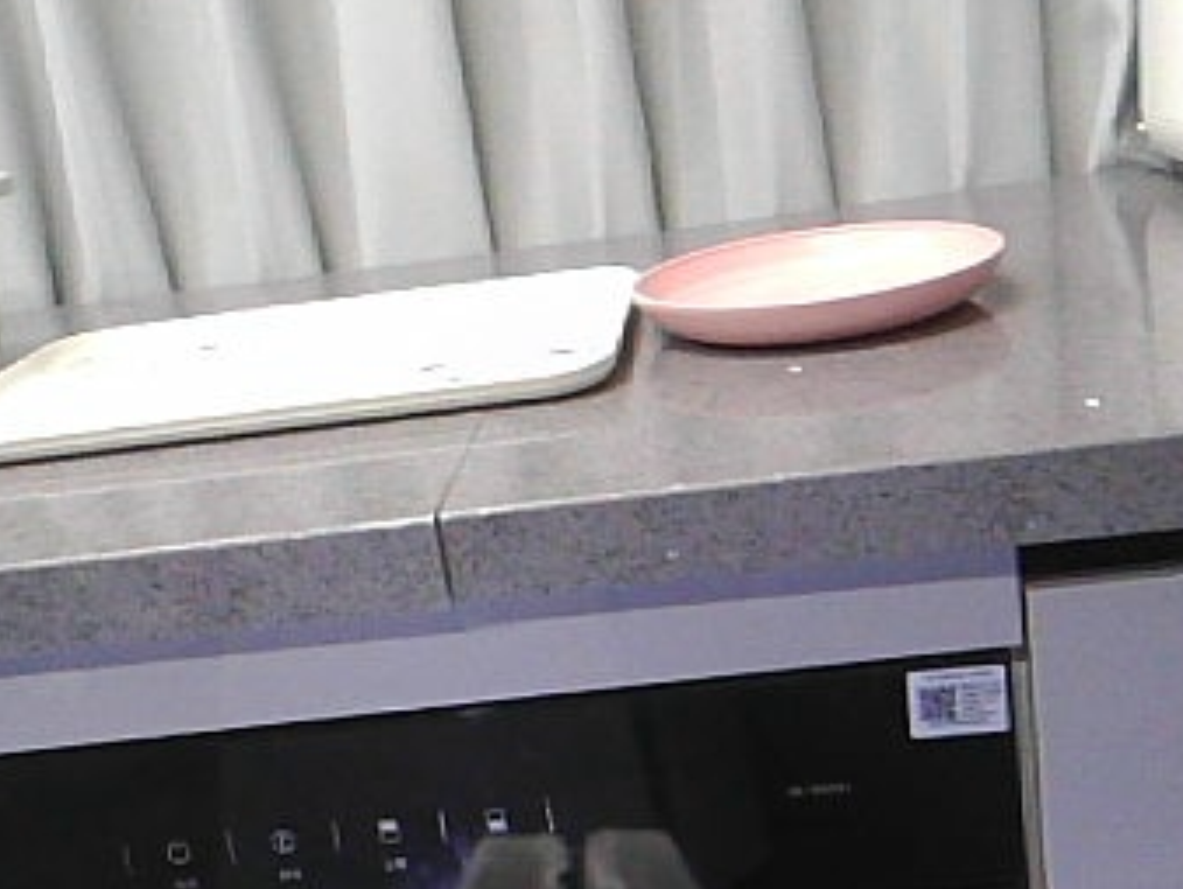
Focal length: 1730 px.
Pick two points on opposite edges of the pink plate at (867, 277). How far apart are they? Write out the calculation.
Real size ≈ 18.3 cm
Edge pixels: (639, 306), (1000, 261)
Size in pixels = √((1000 − 639)² + (306 − 261)²) = 364 px
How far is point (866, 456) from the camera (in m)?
0.69
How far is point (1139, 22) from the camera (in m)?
1.21
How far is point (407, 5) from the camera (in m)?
1.24
